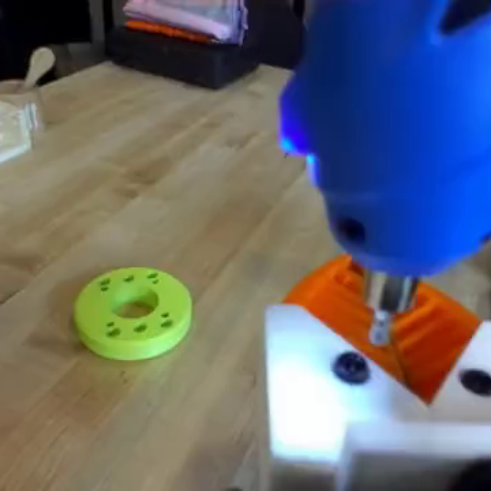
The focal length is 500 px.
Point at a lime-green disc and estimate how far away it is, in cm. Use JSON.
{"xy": [131, 308], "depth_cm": 40.9}
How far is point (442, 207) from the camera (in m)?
0.086
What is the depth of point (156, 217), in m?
0.535
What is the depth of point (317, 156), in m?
0.093
